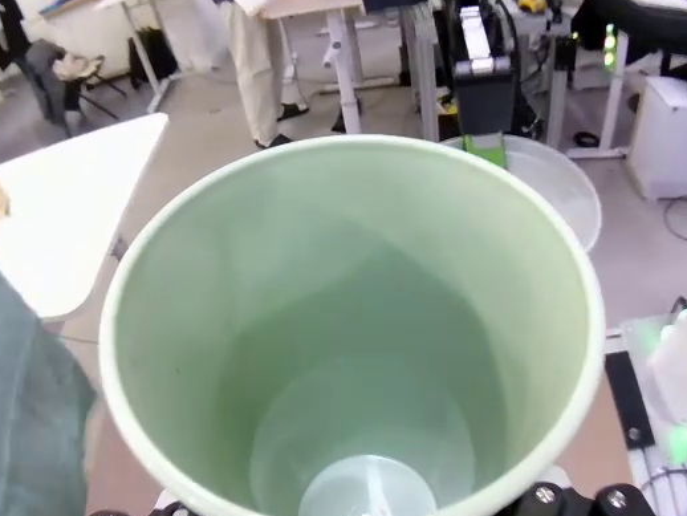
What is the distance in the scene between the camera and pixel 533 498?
9.1cm

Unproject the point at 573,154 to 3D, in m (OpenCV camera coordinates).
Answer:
(1.078, -0.493, 2.054)

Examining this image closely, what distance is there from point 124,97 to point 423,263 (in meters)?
3.89

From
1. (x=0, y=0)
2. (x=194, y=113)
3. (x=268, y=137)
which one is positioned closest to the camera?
(x=268, y=137)

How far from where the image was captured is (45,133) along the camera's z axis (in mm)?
3371

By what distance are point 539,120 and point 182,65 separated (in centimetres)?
273.2

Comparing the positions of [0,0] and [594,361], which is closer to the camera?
[594,361]

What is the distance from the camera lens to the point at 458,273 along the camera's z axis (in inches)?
5.03

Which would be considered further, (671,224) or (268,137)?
(268,137)

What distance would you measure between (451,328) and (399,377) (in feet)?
0.11

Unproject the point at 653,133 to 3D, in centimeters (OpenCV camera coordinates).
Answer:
(126.9, -52.4, 165.0)

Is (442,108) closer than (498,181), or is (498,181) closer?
(498,181)

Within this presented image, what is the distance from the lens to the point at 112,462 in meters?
0.48

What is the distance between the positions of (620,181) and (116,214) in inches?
80.12

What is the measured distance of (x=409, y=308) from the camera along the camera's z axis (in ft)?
0.47

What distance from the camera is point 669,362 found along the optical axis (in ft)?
1.77

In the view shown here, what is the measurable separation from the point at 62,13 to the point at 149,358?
165.81 inches

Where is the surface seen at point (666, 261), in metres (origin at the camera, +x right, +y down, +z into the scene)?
(1.278, 0.003, 1.610)

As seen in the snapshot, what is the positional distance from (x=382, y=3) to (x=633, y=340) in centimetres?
63.2

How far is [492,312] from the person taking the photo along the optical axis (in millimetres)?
123

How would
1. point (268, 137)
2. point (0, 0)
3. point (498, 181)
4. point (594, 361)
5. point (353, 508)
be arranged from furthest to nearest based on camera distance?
1. point (0, 0)
2. point (268, 137)
3. point (353, 508)
4. point (498, 181)
5. point (594, 361)

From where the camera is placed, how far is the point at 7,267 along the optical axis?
0.78 metres

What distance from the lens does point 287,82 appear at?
112.83 inches
